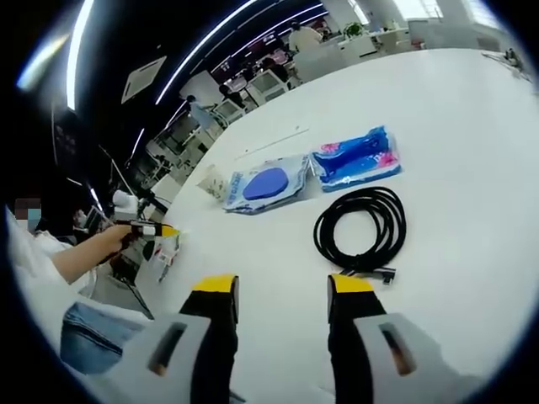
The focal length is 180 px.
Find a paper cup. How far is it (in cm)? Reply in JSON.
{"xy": [214, 184], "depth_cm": 41.1}
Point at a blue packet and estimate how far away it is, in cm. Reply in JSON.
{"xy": [242, 199], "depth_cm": 37.8}
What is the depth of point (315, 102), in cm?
54.4
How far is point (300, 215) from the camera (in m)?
0.266
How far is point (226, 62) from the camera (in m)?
2.667
